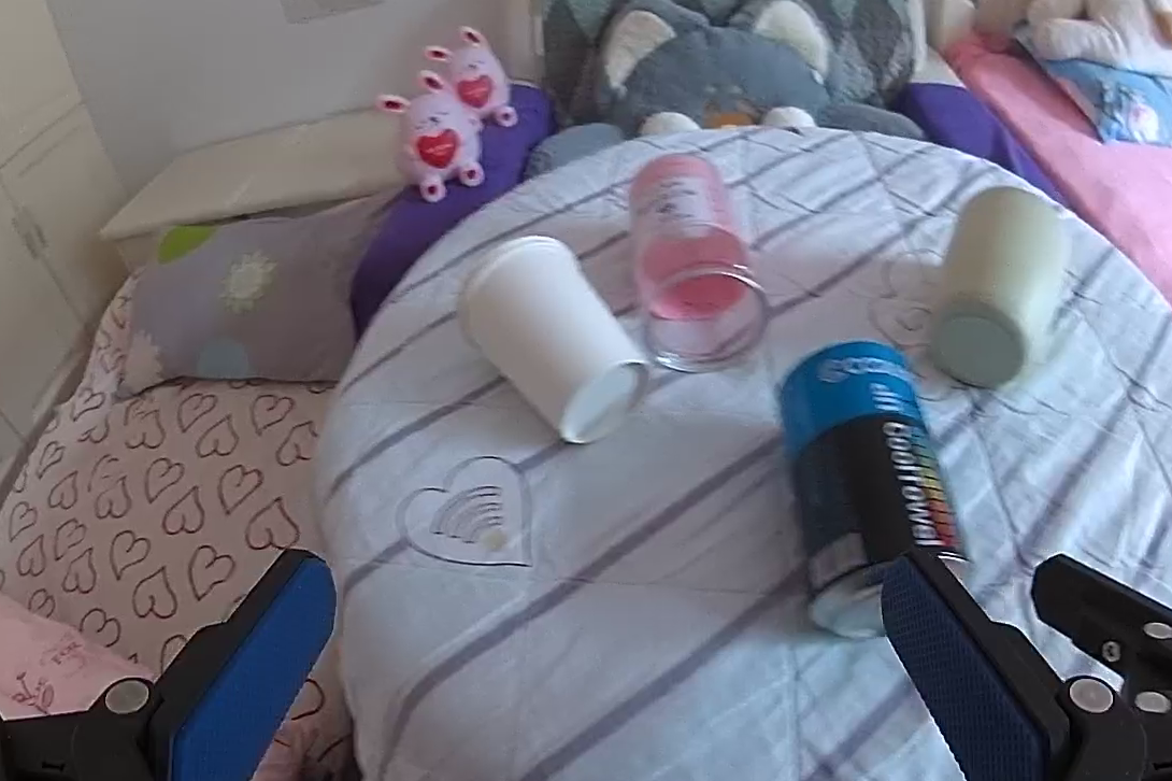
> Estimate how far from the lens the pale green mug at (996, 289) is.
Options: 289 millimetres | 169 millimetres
289 millimetres
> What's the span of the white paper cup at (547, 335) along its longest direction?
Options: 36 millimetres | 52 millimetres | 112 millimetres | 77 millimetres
112 millimetres
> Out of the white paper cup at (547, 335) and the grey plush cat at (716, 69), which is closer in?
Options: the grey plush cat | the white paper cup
the white paper cup
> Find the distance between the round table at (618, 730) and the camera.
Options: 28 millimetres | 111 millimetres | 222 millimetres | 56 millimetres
222 millimetres
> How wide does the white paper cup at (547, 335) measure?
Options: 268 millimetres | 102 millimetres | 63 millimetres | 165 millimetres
63 millimetres
